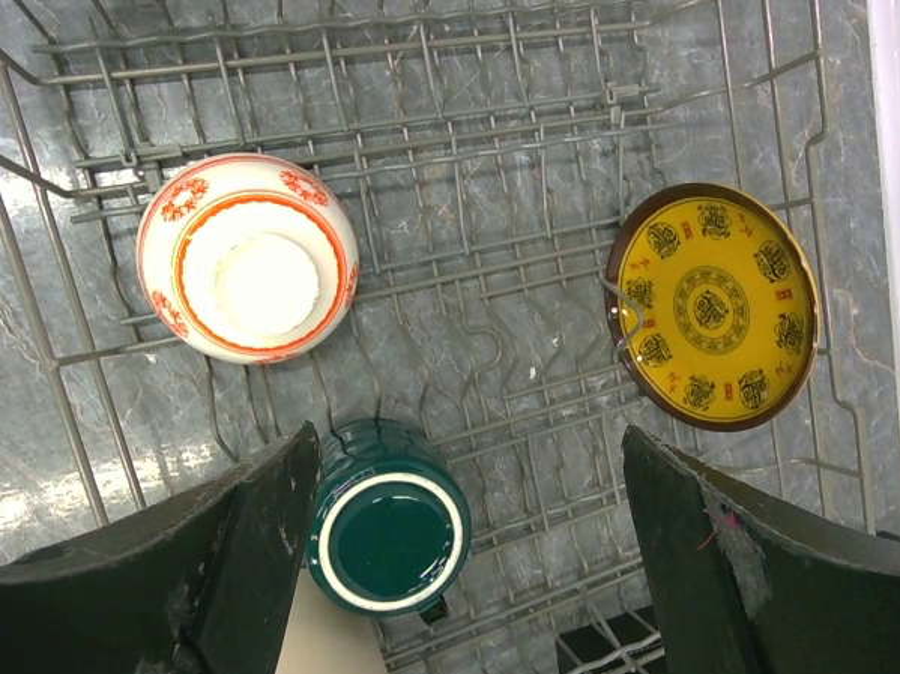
lateral offset of the gold-brown patterned plate at (715,329) from the gripper fingers?
Right 14.9 cm.

How distant is the red-and-white bowl at (248,266) from the gripper fingertips?
Around 17.1 cm.

Are the gripper fingertips closer than 10 cm to the dark green mug at (388,544)?
No.

Checking: how far is the gold-brown patterned plate at (715,329) from my camera right now?
Around 35.9 cm.

